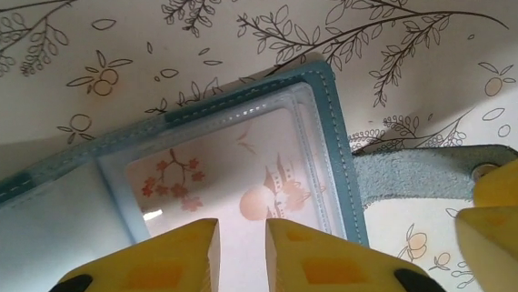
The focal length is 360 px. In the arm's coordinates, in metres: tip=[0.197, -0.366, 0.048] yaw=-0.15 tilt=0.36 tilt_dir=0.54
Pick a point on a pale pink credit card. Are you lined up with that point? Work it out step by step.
Pale pink credit card: pixel (243, 190)
Going straight down, the gripper lands at: (224, 197)
Offset right in the picture ≈ 0.006 m
Offset up in the picture ≈ 0.001 m
Picture right, in the arm's axes = (cos(yaw), sin(yaw)) = (cos(-0.15), sin(-0.15)) = (0.989, -0.149)
Picture up, in the arm's axes = (-sin(yaw), cos(yaw)) = (0.149, 0.989)
Move = offset right × picture right + offset up × picture up = 0.006 × (0.989, -0.149) + 0.001 × (0.149, 0.989) = (0.006, 0.000) m
New position = tip + move = (0.197, -0.366) + (0.006, 0.000) = (0.203, -0.366) m
Length of the move = √(0.006² + 0.000²) = 0.006 m
Lined up (within 0.02 m)? 0.006 < 0.02, so yes
